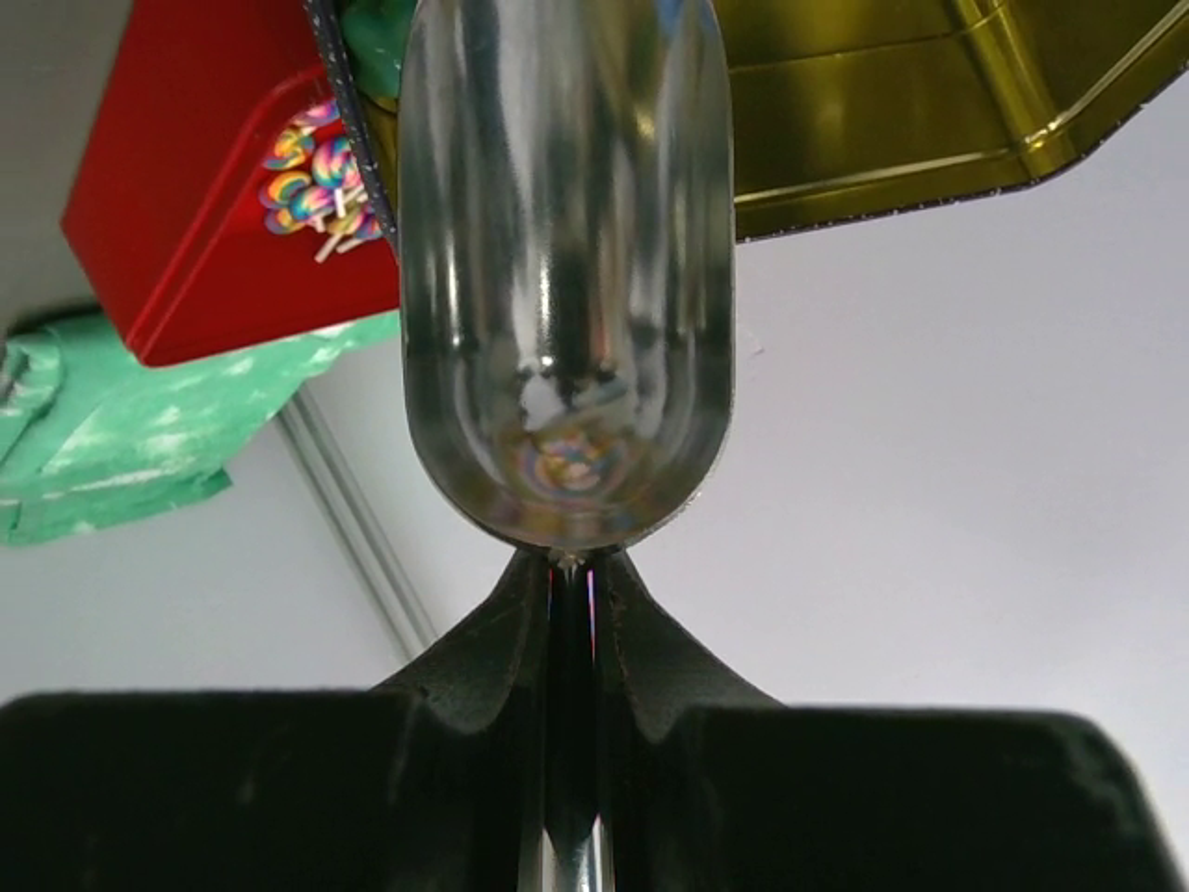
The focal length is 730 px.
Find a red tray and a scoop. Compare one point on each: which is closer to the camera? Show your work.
Red tray: at (162, 223), depth ≈ 23.4 cm
Scoop: at (567, 218), depth ≈ 11.8 cm
Comparison: 11.8 < 23.4
Closer: scoop
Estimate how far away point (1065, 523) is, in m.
0.42
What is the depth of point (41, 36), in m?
0.20
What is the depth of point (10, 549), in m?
0.51
